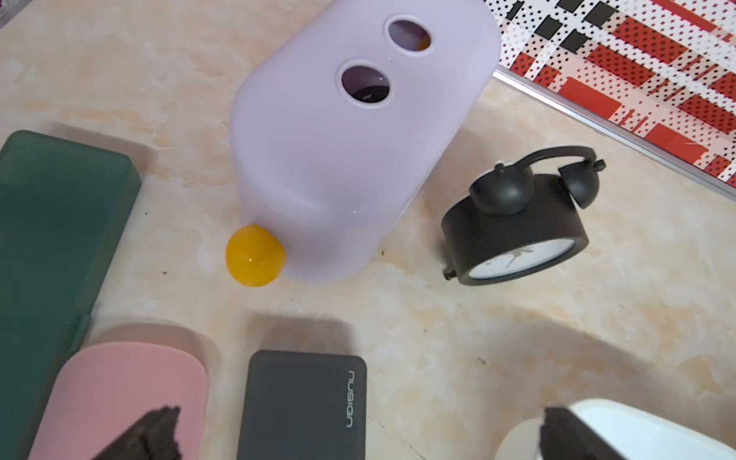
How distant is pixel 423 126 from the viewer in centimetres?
20.0

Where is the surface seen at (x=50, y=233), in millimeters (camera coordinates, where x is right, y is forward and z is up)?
(-178, 215, -2)

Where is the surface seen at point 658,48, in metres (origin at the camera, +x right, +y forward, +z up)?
(0.284, 0.387, 0.167)

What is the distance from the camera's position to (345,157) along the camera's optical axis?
0.601ft

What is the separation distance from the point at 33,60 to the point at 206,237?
0.572ft

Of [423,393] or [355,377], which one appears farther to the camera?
[423,393]

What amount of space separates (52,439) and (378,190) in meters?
0.200

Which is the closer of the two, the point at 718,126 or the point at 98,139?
the point at 98,139

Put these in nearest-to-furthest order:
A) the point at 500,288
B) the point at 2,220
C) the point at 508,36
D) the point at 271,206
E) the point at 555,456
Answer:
the point at 555,456 → the point at 271,206 → the point at 2,220 → the point at 500,288 → the point at 508,36

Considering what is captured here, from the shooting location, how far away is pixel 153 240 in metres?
0.251

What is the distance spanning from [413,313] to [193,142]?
0.641 ft

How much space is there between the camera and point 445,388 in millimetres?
273

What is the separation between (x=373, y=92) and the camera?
20.3 centimetres

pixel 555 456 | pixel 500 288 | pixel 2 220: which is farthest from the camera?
pixel 500 288

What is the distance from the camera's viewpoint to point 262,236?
0.663 feet

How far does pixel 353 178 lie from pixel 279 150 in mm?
36

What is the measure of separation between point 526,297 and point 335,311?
0.153 metres

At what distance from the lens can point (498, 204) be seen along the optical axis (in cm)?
23.2

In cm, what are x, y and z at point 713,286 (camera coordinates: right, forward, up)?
(32.2, 38.3, -4.8)

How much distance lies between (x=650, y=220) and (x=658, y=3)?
7.30 inches

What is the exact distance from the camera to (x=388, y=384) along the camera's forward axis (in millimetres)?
263

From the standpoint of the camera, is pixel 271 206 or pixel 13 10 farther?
pixel 13 10

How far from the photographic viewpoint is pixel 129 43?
291 mm
